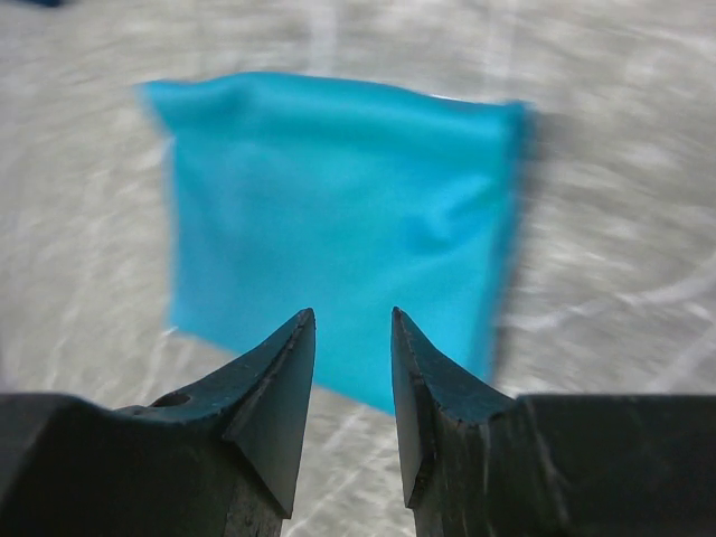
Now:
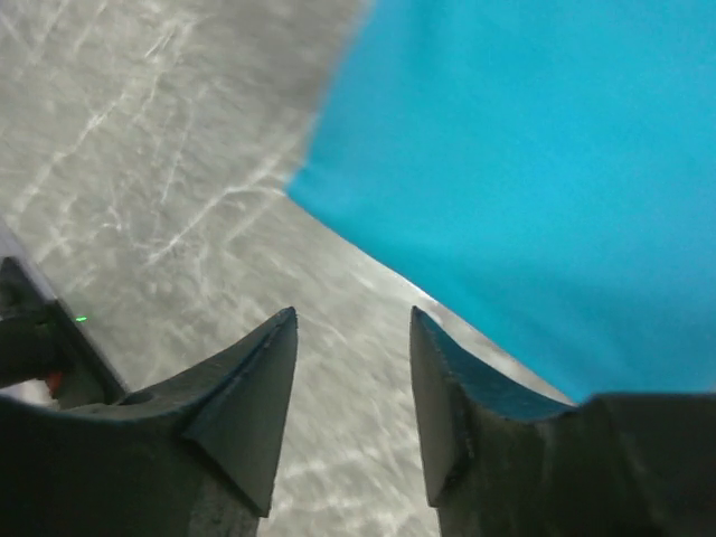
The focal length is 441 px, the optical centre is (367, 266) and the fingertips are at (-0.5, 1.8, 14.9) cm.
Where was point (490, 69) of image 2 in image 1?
[255, 215]
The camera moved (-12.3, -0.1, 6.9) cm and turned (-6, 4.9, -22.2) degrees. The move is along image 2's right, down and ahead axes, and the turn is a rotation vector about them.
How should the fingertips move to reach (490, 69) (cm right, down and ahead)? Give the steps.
Match in image 1: (255, 215)
Lens distortion: small
With the camera's turn undone = (255, 215) rotated by (6, -4.9, 22.2) degrees = (250, 119)
Parallax in x = 250 - 490 = -240 px
Pixels from centre = 250 - 367 = -117 px
Depth = (focal length * move right - pixels from centre * move ahead) / parallax = (441 * (-12.3) - (-117) * 6.9) / (-240) = (-5424.3 - (-807.3)) / (-240) = -4617 / (-240) = 19.2 cm
Right of the camera = (x - centre x) * depth / focal length = (490 - 367) * 19.2 / 441 = 5.4 cm
Down from the camera = (y - centre y) * depth / focal length = (69 - 266) * 19.2 / 441 = -8.6 cm
Offset = (right, down, depth) - fingertips = (5.4, -8.6, 19.2) - (-0.5, 1.8, 14.9) = (5.9, -10.4, 4.3) cm
Would the fingertips close on that exact spot? no
